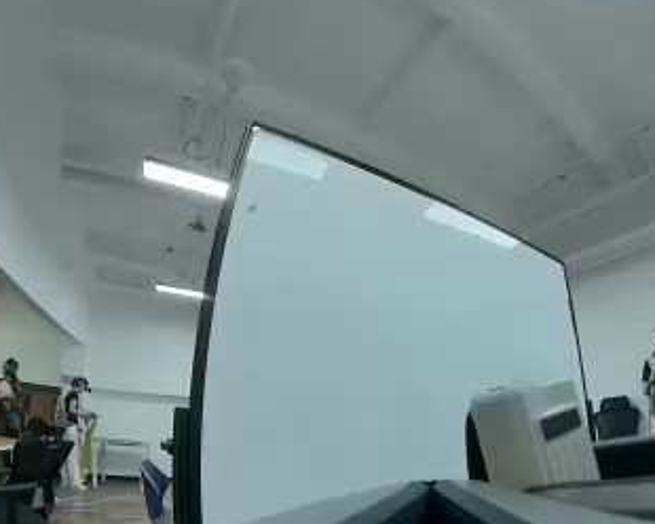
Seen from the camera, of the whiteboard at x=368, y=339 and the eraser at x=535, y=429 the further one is the whiteboard.
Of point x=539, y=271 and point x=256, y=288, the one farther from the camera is point x=539, y=271.
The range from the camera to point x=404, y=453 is 60 centimeters.
